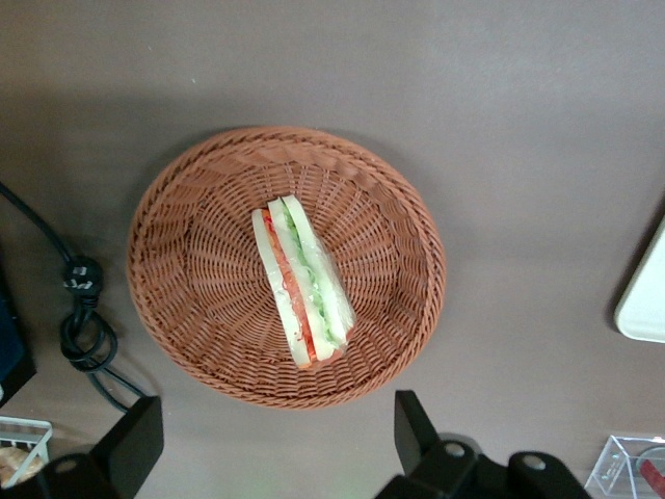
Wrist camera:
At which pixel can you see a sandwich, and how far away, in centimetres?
(302, 281), 33cm
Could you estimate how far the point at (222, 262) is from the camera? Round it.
Around 41cm.
